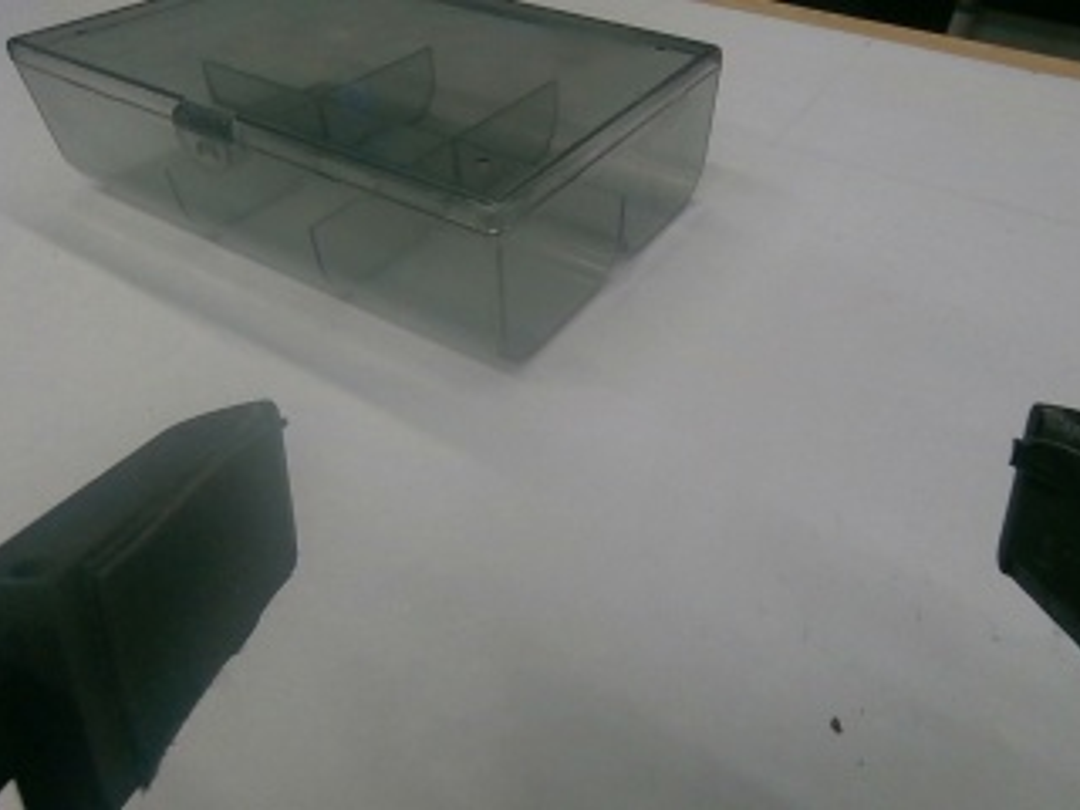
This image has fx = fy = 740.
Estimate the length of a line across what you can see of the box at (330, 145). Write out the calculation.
Real size: about 20.4 cm
Endpoints: (27, 85), (672, 214)
Size in the image = sqrt((672 - 27)^2 + (214 - 85)^2) = 658 px
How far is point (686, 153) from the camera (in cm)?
23.0
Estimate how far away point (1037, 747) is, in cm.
12.6
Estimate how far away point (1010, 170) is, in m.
0.283
